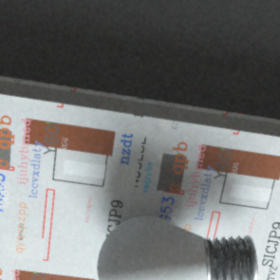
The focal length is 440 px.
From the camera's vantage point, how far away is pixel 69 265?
6.77 inches

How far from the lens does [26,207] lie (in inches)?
6.46

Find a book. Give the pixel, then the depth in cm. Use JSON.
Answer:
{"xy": [197, 178], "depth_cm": 15.8}

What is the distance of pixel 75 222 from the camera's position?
166 millimetres

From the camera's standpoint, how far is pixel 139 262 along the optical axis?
13.6cm

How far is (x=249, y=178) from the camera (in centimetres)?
15.8

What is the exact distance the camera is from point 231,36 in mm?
166

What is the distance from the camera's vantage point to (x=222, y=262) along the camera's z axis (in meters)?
0.143

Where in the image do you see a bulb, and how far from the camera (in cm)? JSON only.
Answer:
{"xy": [169, 260], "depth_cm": 13.7}

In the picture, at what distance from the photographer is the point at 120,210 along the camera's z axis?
0.536 feet
